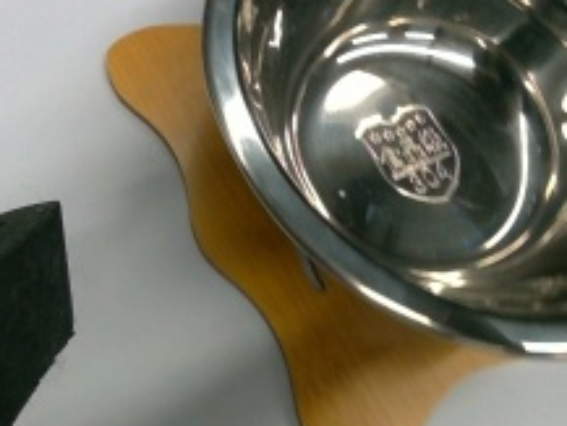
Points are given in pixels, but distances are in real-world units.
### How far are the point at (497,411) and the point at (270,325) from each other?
6.6 centimetres

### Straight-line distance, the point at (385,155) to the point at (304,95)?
3.1 centimetres

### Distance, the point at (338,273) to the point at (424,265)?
6.0 centimetres

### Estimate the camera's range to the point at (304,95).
16.9 centimetres

